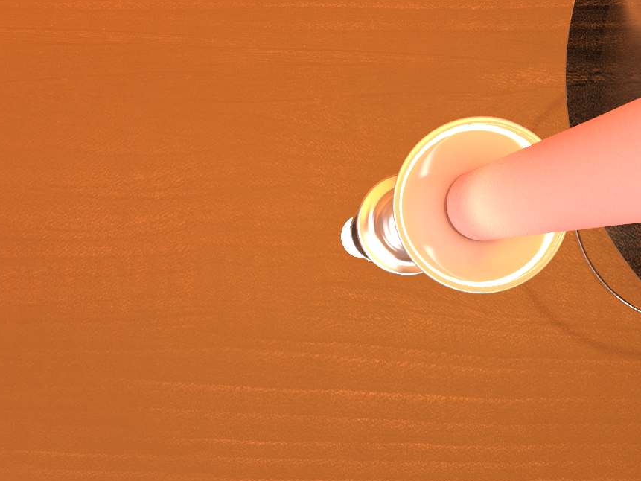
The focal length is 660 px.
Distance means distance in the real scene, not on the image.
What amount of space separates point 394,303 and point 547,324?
7cm

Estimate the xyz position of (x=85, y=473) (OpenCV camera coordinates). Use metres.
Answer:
(-0.10, 0.10, 0.28)

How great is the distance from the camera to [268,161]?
28cm

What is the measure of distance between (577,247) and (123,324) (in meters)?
0.20

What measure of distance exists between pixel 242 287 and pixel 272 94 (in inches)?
3.3

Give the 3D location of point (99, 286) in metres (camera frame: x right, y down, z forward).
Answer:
(-0.09, 0.02, 0.28)

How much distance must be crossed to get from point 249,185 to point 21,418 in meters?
0.14

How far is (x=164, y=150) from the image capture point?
283 mm

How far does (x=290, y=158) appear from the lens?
0.93 ft

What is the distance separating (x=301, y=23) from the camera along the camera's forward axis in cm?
28

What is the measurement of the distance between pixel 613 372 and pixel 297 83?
183mm

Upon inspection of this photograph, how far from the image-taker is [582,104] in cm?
28

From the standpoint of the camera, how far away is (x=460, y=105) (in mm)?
282

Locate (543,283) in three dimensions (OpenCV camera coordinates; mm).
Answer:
(95, 18, 281)

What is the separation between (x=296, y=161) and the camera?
28cm

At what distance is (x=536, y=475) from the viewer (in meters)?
0.28

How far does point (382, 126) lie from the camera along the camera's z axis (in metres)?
0.28

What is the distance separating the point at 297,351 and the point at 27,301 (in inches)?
4.6
